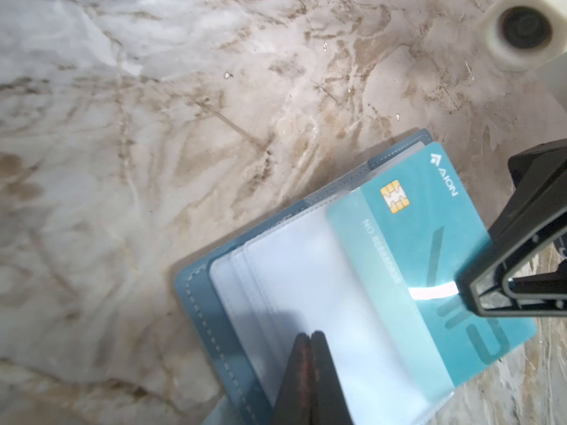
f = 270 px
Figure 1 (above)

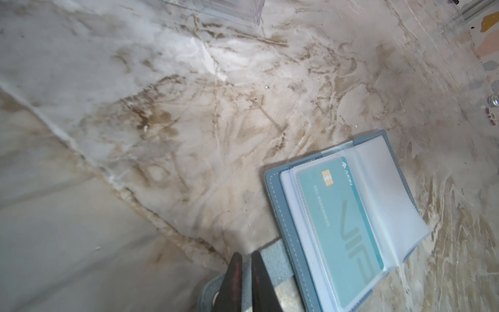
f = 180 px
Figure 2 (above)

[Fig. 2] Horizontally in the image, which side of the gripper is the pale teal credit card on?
right
